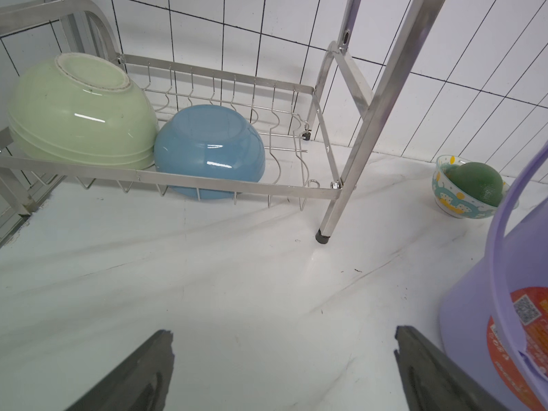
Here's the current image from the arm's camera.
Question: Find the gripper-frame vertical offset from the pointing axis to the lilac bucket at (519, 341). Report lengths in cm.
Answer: Down: 4.0 cm.

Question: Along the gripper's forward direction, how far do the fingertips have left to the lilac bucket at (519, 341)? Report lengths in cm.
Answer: Approx. 2.5 cm.

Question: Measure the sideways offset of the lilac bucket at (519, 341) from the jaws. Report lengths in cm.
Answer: Right: 14.4 cm.

